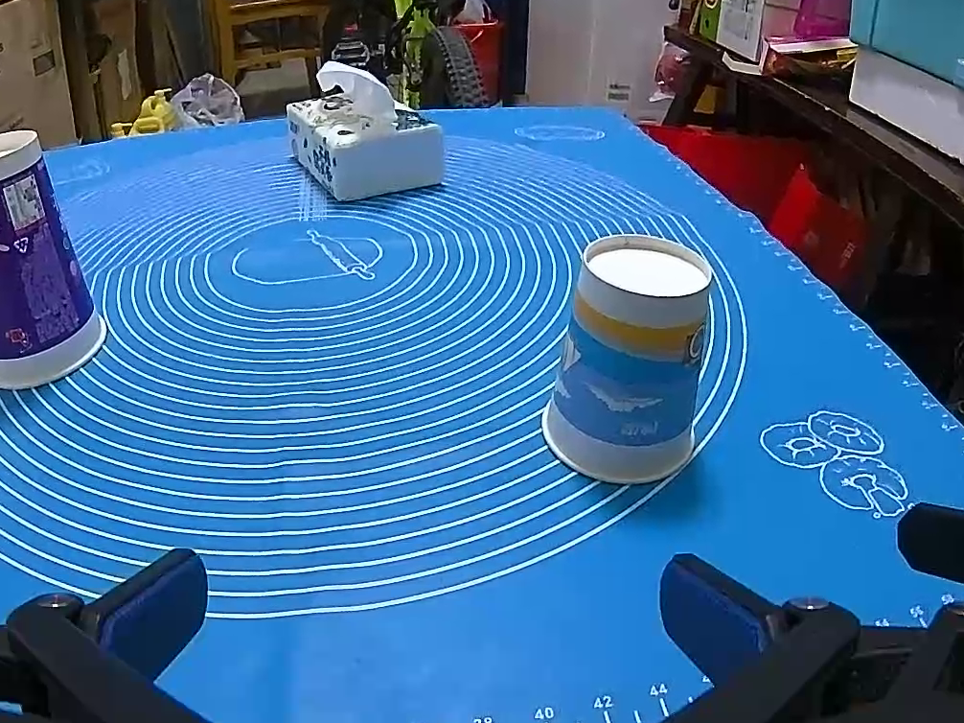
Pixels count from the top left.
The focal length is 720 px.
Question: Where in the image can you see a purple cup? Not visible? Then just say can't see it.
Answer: (16, 261)

